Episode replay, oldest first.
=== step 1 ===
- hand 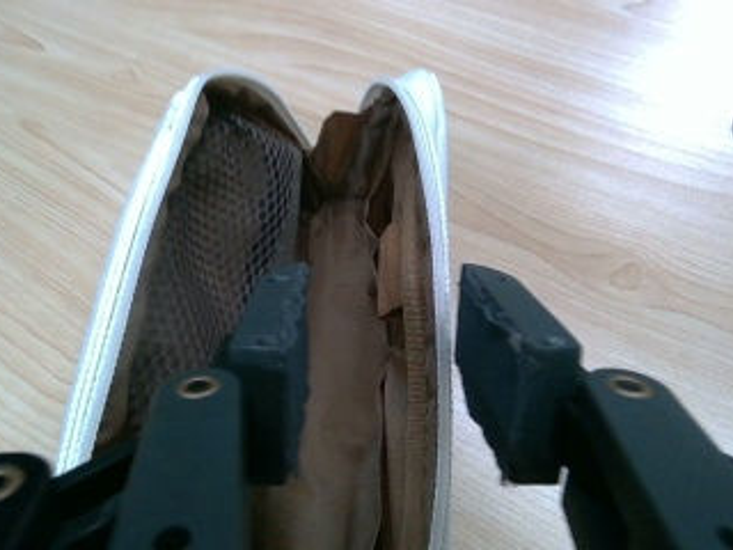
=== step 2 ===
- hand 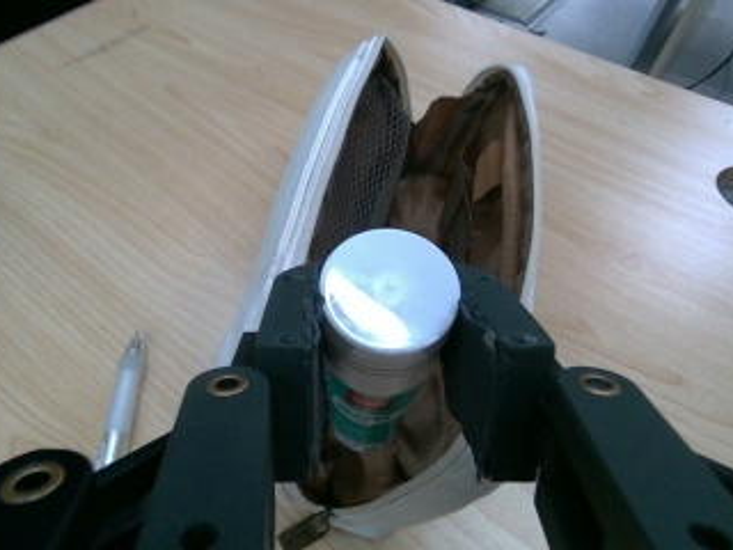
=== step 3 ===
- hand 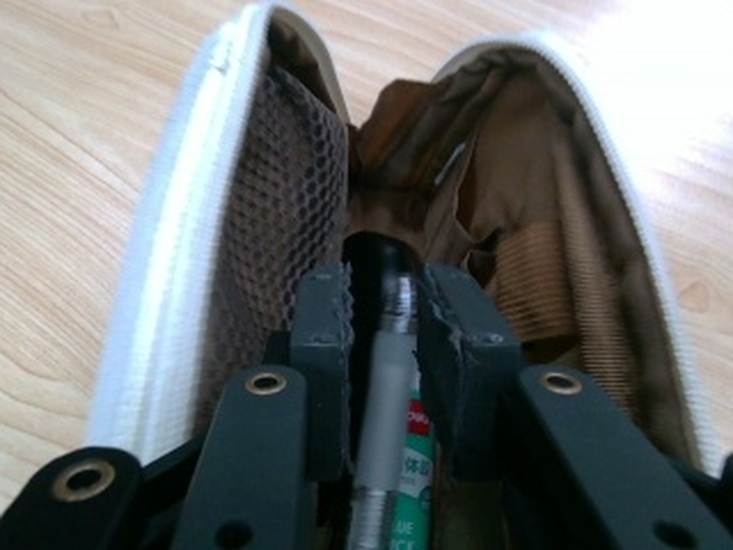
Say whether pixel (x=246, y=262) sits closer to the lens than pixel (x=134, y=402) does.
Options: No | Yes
No
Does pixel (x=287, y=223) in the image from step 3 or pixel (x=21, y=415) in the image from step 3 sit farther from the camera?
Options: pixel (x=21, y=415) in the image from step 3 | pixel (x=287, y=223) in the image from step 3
pixel (x=21, y=415) in the image from step 3
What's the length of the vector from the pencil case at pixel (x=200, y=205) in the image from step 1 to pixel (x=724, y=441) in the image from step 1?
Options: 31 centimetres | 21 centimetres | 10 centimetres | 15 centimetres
21 centimetres
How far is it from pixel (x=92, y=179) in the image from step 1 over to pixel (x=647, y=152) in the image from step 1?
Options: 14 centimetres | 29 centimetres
29 centimetres
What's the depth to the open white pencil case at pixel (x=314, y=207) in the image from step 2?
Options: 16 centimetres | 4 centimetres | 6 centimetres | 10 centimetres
16 centimetres
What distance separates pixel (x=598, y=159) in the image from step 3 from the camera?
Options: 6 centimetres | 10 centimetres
10 centimetres
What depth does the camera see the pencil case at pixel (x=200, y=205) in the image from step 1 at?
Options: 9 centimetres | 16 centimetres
16 centimetres
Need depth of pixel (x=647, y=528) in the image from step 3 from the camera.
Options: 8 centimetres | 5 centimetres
5 centimetres
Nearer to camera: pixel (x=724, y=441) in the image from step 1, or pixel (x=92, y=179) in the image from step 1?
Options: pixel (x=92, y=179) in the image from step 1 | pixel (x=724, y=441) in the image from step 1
pixel (x=724, y=441) in the image from step 1
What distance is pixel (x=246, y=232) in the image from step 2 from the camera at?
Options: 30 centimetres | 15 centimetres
30 centimetres
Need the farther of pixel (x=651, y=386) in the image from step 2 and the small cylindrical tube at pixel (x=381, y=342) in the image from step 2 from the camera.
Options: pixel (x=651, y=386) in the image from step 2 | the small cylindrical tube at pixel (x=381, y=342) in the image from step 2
pixel (x=651, y=386) in the image from step 2
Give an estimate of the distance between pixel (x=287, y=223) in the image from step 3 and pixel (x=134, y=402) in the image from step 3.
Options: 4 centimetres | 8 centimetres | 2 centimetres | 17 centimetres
8 centimetres
